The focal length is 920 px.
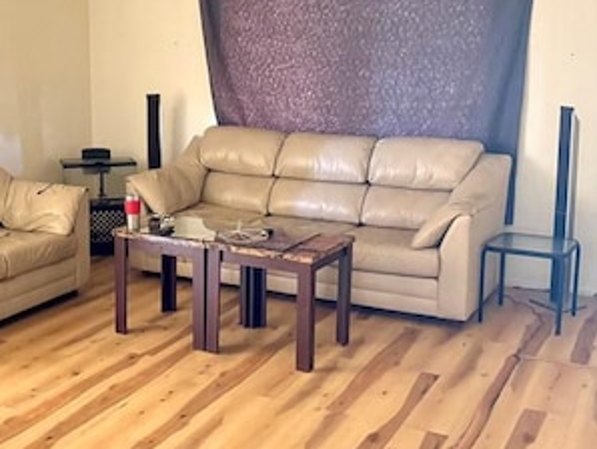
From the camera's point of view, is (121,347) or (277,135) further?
(277,135)

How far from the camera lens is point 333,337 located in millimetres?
4462

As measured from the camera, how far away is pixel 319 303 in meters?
4.92

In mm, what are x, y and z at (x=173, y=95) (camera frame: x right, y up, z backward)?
(-833, 859, -6077)

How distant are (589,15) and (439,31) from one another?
76cm

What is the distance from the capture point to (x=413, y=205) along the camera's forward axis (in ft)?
16.6

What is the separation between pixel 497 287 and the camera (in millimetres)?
5122

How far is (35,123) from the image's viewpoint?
5.78 meters

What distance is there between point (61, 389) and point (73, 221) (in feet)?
4.28

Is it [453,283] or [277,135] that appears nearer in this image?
[453,283]

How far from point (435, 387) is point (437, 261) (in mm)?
848

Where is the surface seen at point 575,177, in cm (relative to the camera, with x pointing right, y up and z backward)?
(148, 26, -521)

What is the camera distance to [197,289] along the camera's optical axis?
419 centimetres

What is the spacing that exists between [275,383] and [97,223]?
7.75 ft

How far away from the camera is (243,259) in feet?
13.4

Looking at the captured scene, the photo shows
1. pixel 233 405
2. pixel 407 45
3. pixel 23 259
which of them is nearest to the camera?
pixel 233 405

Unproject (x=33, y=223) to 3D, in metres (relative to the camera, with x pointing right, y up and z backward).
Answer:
(-1.43, 0.00, -4.84)

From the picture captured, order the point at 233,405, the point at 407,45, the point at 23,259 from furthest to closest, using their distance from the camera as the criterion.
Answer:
1. the point at 407,45
2. the point at 23,259
3. the point at 233,405

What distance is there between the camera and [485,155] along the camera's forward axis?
17.1 ft

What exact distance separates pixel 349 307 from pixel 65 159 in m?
2.55

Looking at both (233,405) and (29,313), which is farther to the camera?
(29,313)

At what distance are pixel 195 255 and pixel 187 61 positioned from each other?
7.31 feet

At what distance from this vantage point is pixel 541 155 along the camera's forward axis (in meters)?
5.27
